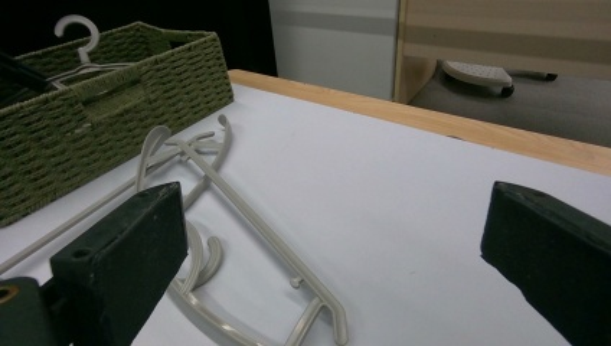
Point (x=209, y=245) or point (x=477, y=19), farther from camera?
point (x=477, y=19)
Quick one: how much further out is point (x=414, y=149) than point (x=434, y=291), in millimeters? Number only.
152
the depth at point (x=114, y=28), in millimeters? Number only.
1046
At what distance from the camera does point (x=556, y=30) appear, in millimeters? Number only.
1093
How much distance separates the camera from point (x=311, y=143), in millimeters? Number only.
439
